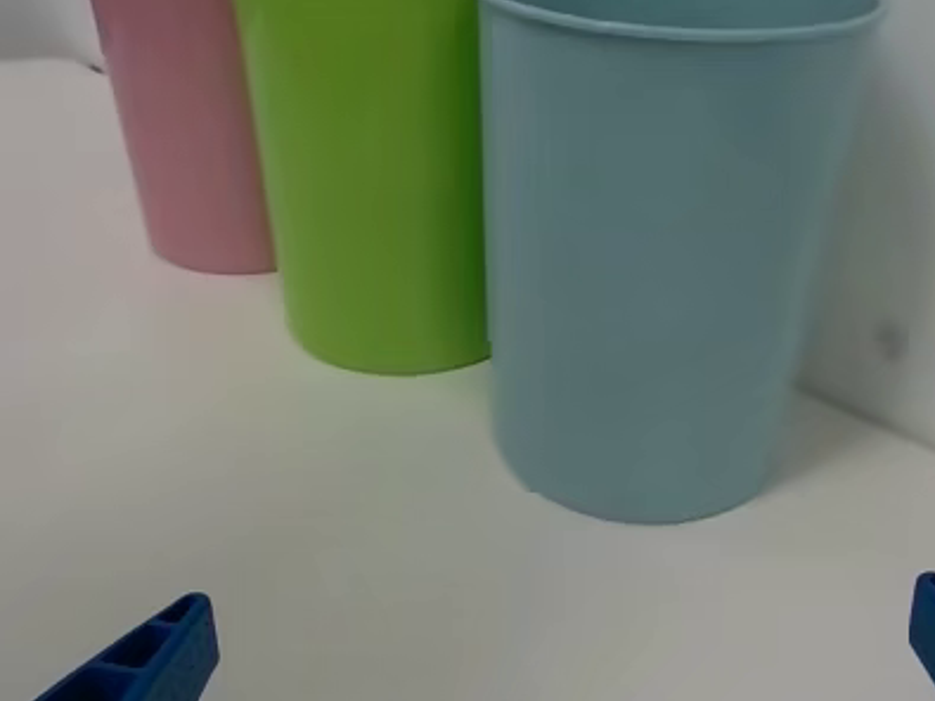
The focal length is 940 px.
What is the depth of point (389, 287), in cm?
49.1
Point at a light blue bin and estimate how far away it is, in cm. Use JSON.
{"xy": [661, 185], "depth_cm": 33.9}
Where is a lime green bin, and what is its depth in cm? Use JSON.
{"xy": [360, 60], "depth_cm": 42.2}
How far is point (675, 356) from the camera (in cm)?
38.1
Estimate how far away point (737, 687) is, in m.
0.352
